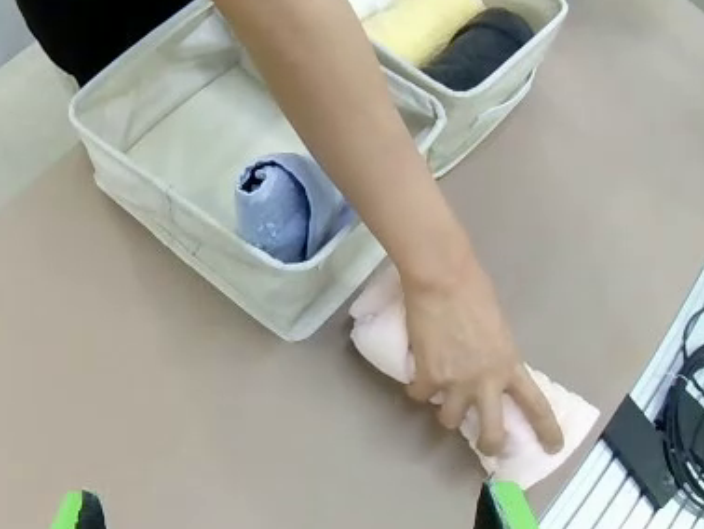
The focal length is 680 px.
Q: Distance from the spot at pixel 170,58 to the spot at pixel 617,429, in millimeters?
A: 658
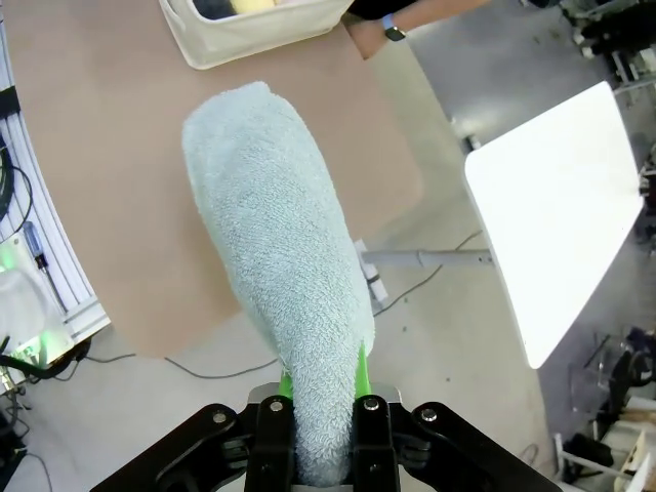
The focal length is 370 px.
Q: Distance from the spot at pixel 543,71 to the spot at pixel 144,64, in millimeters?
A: 2992
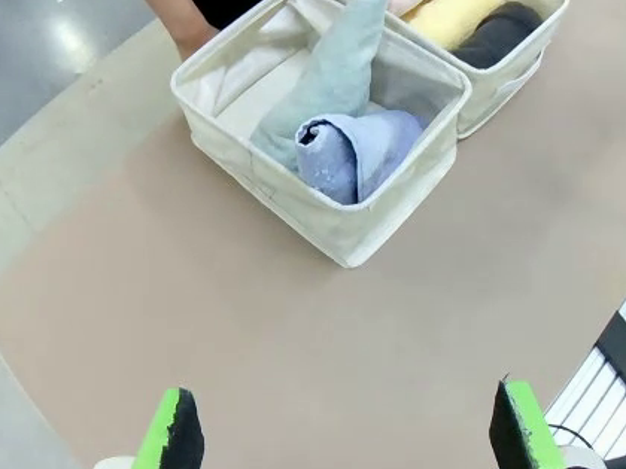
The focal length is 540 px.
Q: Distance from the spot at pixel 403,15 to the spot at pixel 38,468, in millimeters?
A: 1442
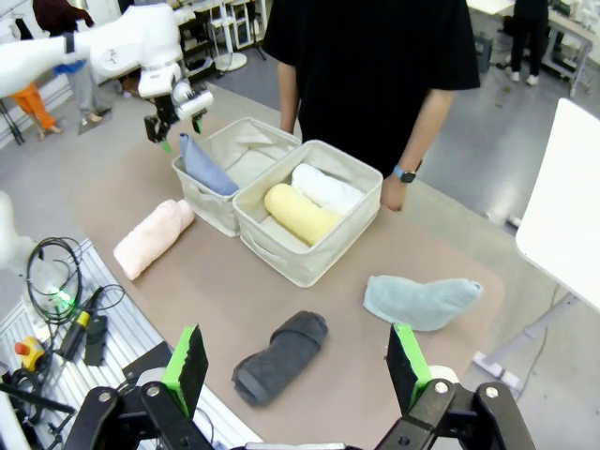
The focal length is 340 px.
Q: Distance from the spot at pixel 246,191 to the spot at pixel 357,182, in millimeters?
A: 268
